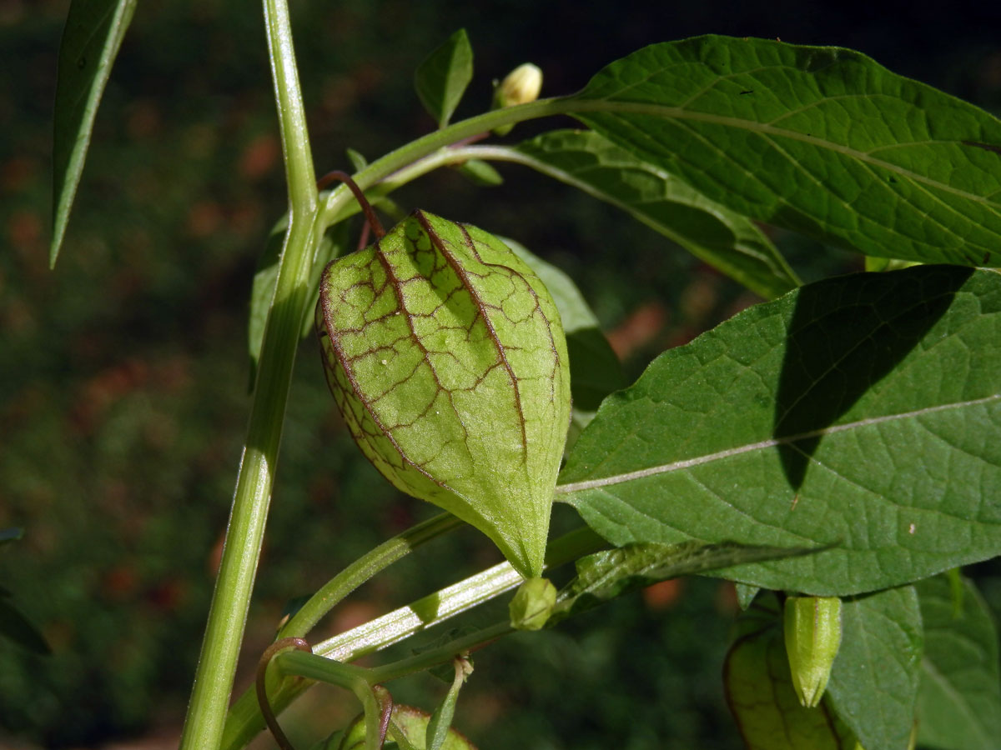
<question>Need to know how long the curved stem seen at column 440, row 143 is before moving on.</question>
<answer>about 1.1 inches</answer>
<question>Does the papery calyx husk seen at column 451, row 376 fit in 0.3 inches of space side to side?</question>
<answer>no</answer>
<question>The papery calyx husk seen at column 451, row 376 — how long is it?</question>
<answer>about 1.2 inches</answer>
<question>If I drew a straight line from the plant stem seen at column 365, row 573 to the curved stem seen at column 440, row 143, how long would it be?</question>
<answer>about 1.8 inches</answer>
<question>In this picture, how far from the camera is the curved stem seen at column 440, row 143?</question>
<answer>about 5.7 inches</answer>
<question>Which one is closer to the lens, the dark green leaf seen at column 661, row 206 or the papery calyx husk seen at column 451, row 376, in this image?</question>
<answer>the papery calyx husk</answer>
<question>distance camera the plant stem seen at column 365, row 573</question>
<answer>about 4.9 inches</answer>
